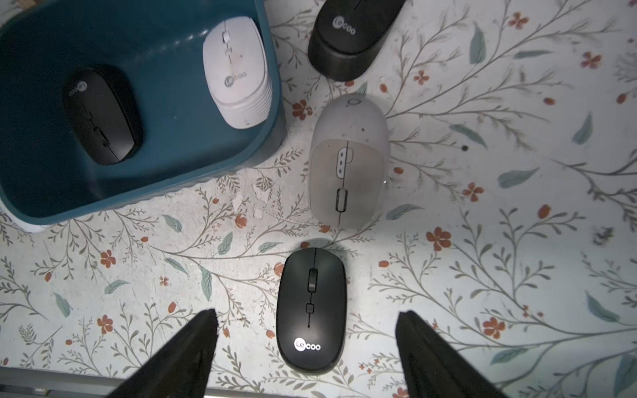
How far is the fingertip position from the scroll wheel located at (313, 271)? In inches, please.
3.6 inches
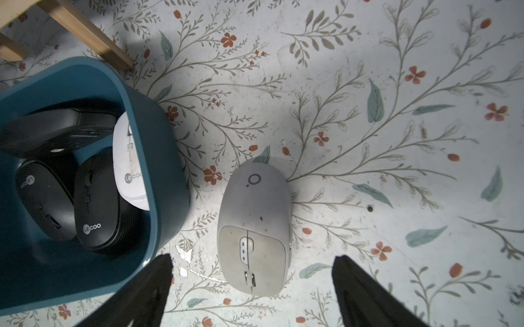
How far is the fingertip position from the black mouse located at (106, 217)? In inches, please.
6.4 inches
